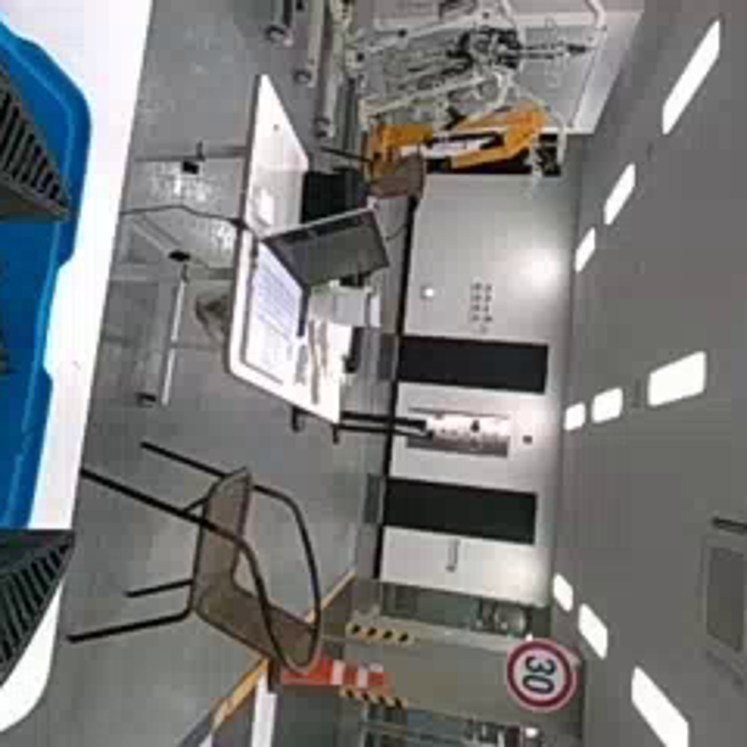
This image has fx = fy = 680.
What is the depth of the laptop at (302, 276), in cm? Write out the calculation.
True size ≈ 34.5 cm
Endpoints: (245, 349), (358, 208)
Size in the image = √((358 - 245)² + (349 - 208)²) = 181 px
Depth = focal length · true size / size in the image = 680 · 34.5 / 181 = 129.6 cm
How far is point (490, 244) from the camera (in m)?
8.548
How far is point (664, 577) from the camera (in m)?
4.931
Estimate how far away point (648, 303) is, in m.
6.020
